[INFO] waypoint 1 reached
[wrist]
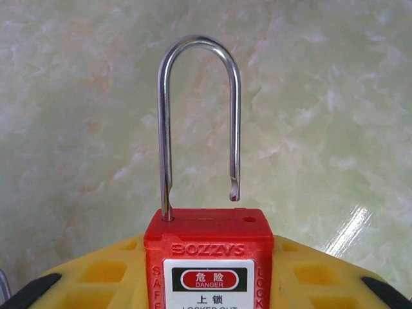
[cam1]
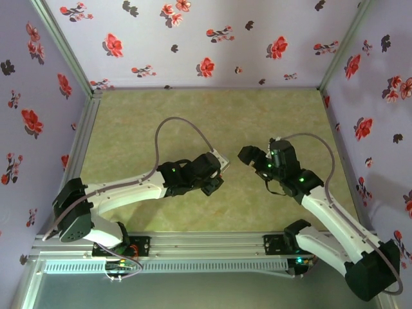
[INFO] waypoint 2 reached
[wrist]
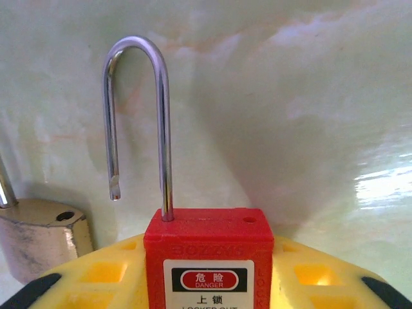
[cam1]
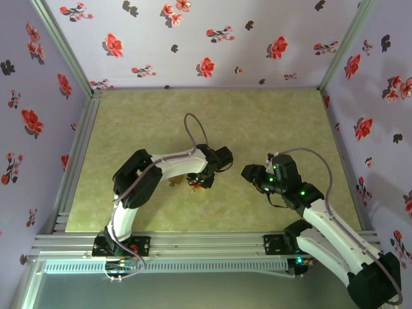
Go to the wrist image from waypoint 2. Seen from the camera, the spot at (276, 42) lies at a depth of 0.072 m.
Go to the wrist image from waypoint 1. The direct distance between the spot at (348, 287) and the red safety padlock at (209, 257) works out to 0.034 m.
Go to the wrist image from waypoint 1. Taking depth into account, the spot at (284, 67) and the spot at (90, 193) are 0.231 m apart.
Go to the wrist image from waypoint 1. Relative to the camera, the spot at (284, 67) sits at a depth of 0.262 m.
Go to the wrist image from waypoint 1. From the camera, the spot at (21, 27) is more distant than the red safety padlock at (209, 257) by 0.213 m.
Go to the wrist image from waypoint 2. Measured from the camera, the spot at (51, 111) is 0.103 m away.
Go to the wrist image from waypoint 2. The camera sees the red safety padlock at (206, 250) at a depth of 0.071 m.
